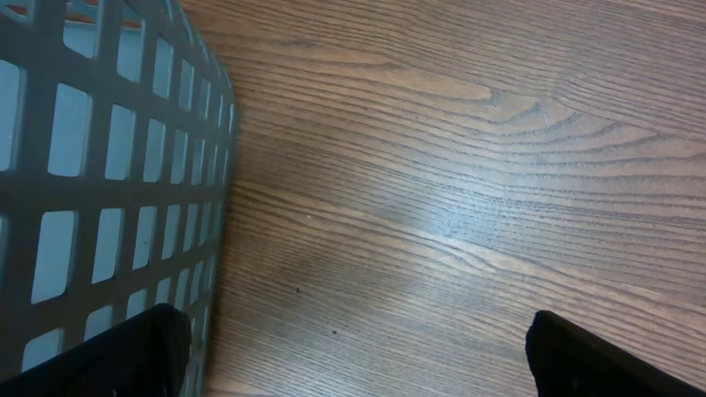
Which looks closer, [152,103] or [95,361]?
[95,361]

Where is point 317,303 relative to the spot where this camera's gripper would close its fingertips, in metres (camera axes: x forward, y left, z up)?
(0.199, 0.030, -0.051)

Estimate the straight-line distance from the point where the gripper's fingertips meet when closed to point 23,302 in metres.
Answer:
0.09

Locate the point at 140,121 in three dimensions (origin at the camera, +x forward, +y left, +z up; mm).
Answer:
(146, 88, 32)

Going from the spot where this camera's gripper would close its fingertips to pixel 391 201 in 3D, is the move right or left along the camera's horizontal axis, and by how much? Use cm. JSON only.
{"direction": "right", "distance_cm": 3.0}

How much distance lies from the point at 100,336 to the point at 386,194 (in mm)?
234

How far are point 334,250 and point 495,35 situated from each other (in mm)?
217

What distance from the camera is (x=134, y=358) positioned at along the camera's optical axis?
0.08m

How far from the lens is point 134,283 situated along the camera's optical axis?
0.499ft

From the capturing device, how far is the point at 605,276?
0.28 m

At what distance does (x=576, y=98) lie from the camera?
0.28m

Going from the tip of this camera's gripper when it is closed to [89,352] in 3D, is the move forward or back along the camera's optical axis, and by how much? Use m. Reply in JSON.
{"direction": "back", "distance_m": 0.029}

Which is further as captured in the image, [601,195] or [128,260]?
[601,195]

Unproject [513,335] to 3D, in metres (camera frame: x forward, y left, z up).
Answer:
(0.284, -0.127, -0.108)

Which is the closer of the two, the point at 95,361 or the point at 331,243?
the point at 95,361

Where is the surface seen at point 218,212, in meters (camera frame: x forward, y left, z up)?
(0.271, 0.103, -0.009)

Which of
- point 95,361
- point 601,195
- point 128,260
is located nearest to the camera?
point 95,361

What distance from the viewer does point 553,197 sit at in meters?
0.28

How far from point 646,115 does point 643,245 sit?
0.10m

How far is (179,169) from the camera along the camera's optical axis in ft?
0.62

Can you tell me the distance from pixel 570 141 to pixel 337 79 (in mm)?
194

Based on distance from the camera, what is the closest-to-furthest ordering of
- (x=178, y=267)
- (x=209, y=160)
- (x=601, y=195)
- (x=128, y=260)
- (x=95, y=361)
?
1. (x=95, y=361)
2. (x=128, y=260)
3. (x=178, y=267)
4. (x=209, y=160)
5. (x=601, y=195)

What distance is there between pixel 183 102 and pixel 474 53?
0.22m

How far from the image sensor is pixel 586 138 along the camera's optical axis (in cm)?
28.2

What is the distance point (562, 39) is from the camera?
284mm

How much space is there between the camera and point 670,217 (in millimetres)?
278

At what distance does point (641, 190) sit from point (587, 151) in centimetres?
5.2
